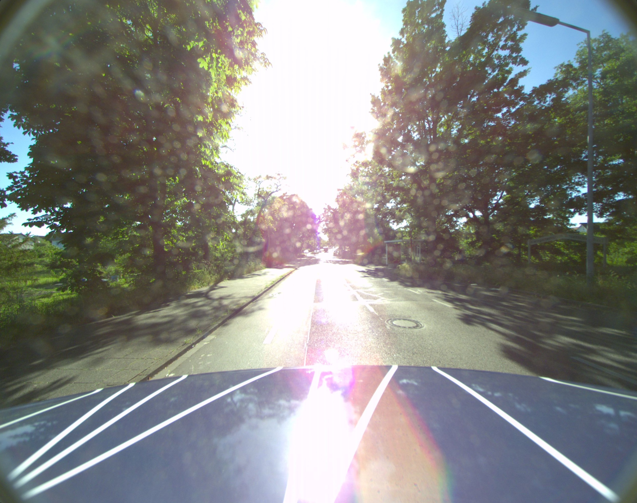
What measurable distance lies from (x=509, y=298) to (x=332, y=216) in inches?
1616

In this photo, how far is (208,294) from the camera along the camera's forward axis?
8.67 meters

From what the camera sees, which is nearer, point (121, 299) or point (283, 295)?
point (121, 299)

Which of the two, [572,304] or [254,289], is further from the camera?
[254,289]

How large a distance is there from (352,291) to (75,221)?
9202 millimetres

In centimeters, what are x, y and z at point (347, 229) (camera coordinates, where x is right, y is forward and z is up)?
(554, 4436, 491)

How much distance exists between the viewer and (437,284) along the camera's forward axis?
35.1 ft

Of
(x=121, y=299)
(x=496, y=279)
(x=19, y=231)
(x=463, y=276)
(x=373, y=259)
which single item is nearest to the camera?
(x=121, y=299)

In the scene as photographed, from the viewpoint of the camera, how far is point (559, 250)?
843 inches

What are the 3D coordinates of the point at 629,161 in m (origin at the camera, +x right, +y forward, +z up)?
(11.80, 8.51, 3.49)

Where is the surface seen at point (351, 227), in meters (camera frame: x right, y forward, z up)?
(6.44, 45.00, 5.31)

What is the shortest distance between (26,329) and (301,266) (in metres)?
22.0

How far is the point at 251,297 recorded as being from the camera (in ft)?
26.9

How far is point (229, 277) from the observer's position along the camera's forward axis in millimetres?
12750

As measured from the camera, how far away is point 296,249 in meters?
52.3

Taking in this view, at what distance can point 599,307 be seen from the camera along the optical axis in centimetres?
561

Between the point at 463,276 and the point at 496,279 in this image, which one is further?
the point at 463,276

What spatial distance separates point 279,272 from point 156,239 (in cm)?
945

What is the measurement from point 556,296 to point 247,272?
1534cm

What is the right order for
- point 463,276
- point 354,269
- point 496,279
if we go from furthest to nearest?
point 354,269 > point 463,276 > point 496,279

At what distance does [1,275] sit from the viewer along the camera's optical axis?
8052 mm

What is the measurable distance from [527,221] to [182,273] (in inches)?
881

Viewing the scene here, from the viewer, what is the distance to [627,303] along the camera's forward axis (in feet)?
17.0
